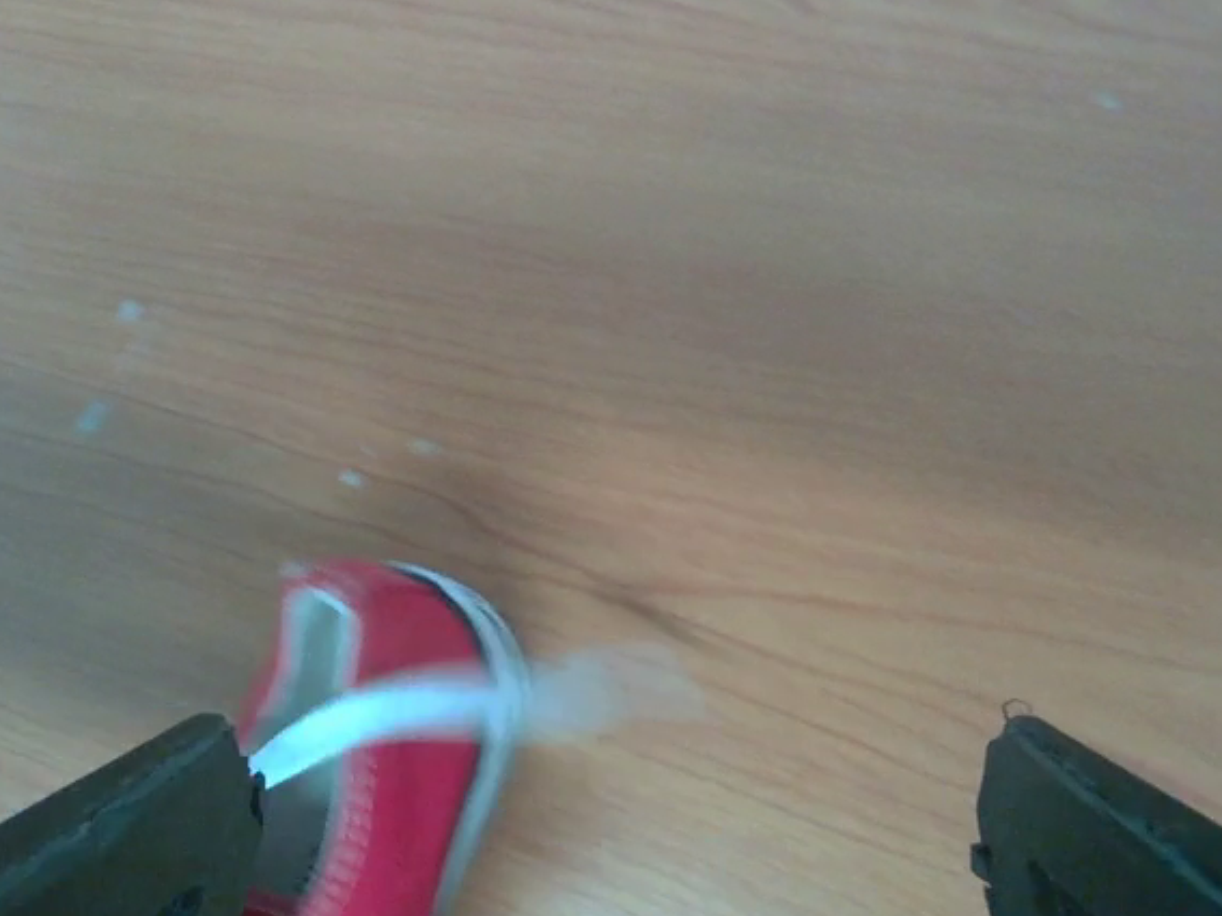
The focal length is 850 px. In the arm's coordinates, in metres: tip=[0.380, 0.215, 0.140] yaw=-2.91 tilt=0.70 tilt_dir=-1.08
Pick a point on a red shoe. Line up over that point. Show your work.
Red shoe: pixel (373, 835)
Going straight down, the gripper lands at: (722, 702)
Gap right in the image ≈ -0.066 m
Gap up in the image ≈ -0.024 m
Image right, in the arm's axes = (cos(yaw), sin(yaw)) = (cos(-2.91), sin(-2.91)) = (-0.973, -0.230)
Image up, in the arm's axes = (-sin(yaw), cos(yaw)) = (0.230, -0.973)
Move = gap right * image right + gap up * image up = -0.066 * (-0.973, -0.230) + (-0.024) * (0.230, -0.973) = (0.059, 0.039) m
Target = tip + move = (0.380, 0.215) + (0.059, 0.039) = (0.439, 0.254) m
Length of the move = sqrt(0.059^2 + 0.039^2) = 0.071 m
Lined up before the move (within 0.02 m)? 0.071 >= 0.02, so no
